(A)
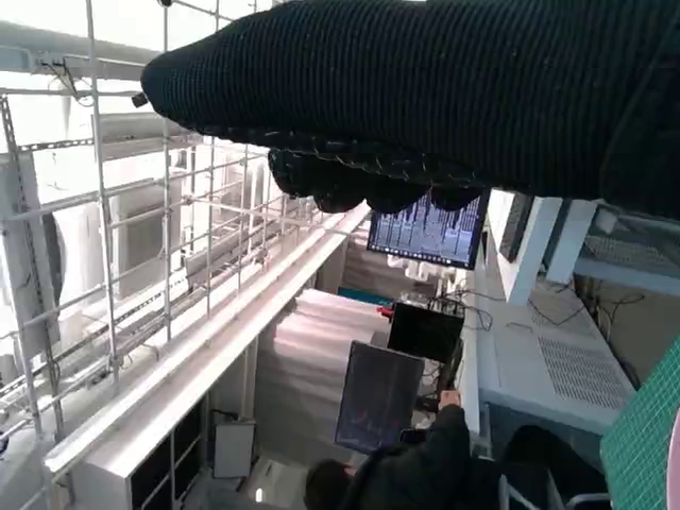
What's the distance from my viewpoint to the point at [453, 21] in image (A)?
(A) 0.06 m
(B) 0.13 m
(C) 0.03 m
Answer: (A)
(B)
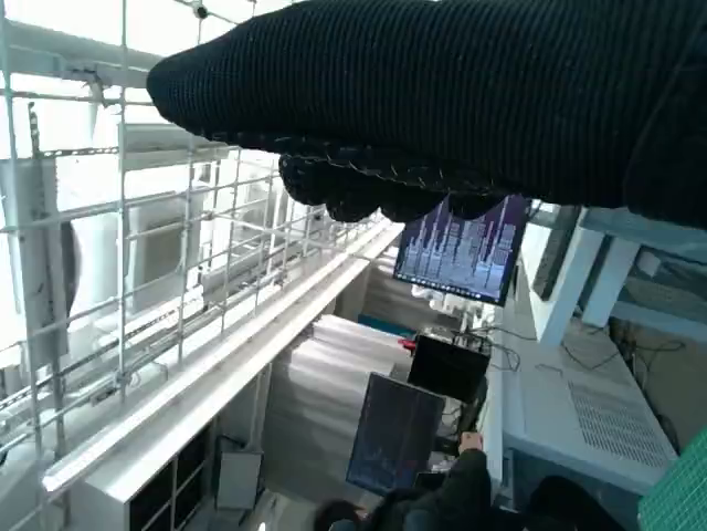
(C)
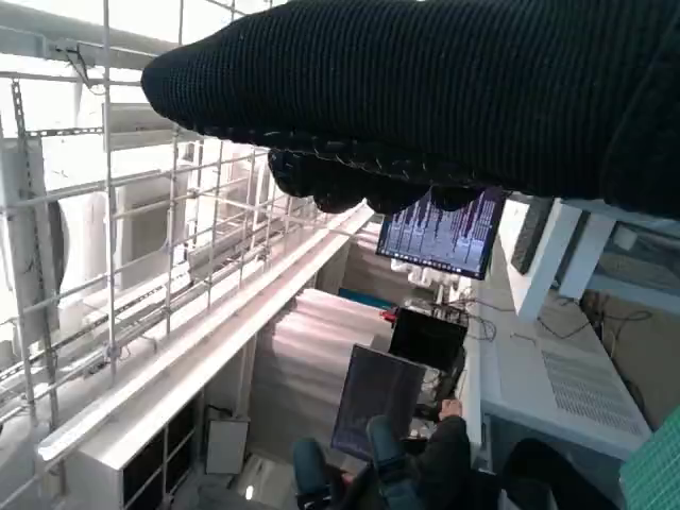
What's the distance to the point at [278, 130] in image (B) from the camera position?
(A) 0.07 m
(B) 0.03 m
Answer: (A)
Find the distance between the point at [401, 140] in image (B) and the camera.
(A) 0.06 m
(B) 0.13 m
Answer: (A)
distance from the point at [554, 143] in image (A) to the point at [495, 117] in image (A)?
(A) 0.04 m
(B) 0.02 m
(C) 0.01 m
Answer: (C)
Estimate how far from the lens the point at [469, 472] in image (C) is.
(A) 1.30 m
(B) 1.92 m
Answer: (A)
